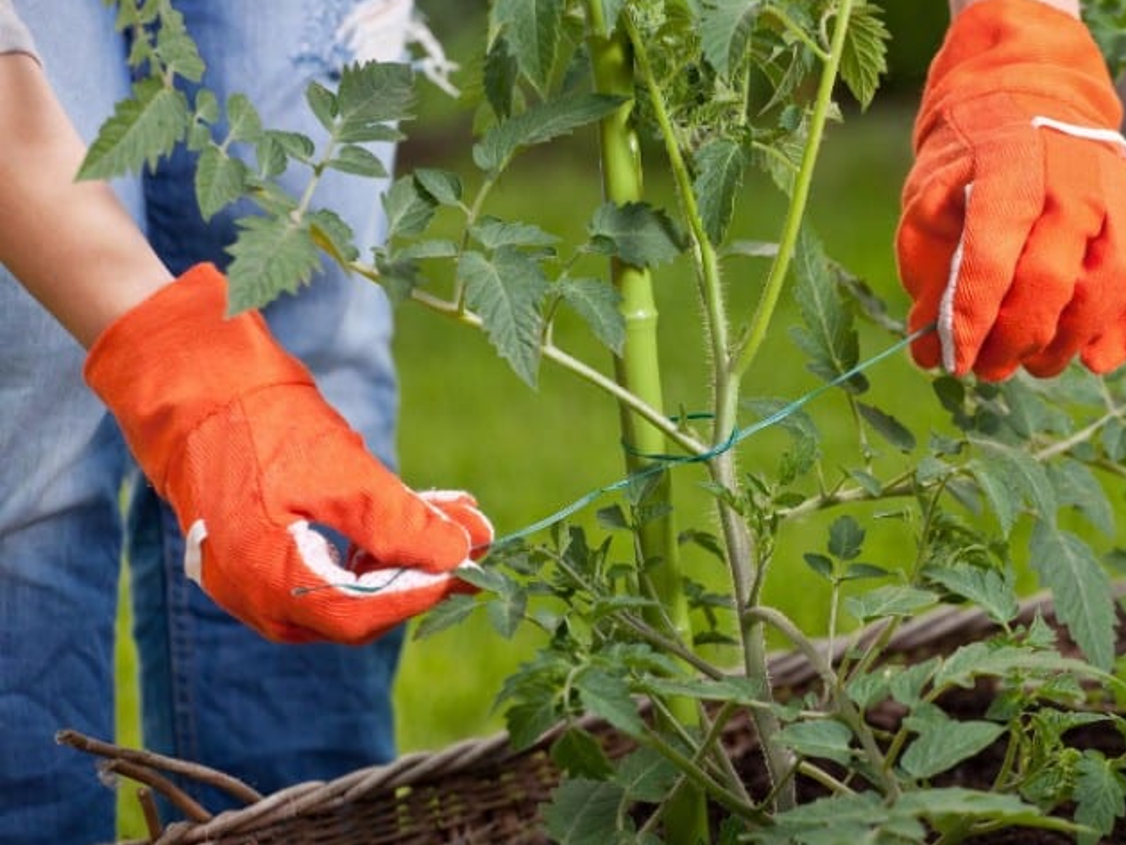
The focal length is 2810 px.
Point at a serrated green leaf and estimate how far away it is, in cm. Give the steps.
Pixel: (824, 317)
Edges: (801, 235), (845, 389)
Apparent span = sqrt((845 - 801)^2 + (389 - 235)^2) = 160 px
Actual span: about 8.5 cm
Distance from the camera = focal length * actual span / apparent span = 2810 * 8.5 / 160 = 149.3 cm
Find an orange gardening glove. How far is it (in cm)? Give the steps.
Pixel: (271, 473)
Edges: (120, 319), (410, 613)
Apparent span = sqrt((410 - 120)^2 + (613 - 319)^2) = 413 px
Actual span: about 21.0 cm
Distance from the camera = focal length * actual span / apparent span = 2810 * 21.0 / 413 = 142.9 cm
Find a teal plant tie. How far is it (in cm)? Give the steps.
Pixel: (670, 459)
Edges: (294, 593), (933, 324)
Apparent span = sqrt((933 - 294)^2 + (593 - 324)^2) = 693 px
Actual span: about 36.2 cm
Distance from the camera = focal length * actual span / apparent span = 2810 * 36.2 / 693 = 146.8 cm
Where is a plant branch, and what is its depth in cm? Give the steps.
Pixel: (835, 693)
Edges: (770, 607), (899, 792)
Apparent span = sqrt((899 - 770)^2 + (792 - 607)^2) = 226 px
Actual span: about 10.9 cm
Distance from the camera = focal length * actual span / apparent span = 2810 * 10.9 / 226 = 135.5 cm
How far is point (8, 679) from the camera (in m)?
1.794
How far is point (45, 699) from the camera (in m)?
1.809
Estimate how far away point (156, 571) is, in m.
1.921
